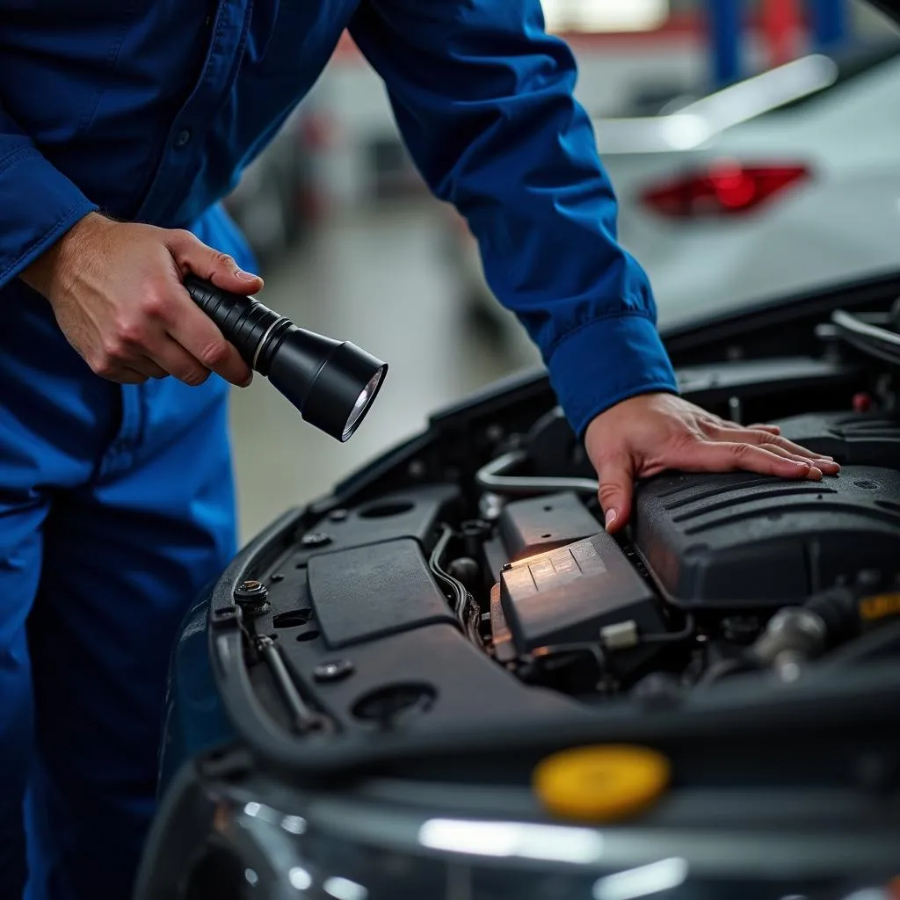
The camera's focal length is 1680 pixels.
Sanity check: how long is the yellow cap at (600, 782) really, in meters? 0.073 m
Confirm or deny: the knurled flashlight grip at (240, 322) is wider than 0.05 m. No
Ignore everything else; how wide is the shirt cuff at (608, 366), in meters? 0.094 m
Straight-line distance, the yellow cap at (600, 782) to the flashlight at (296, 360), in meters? 0.406 m
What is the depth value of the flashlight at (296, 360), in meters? 1.164 m
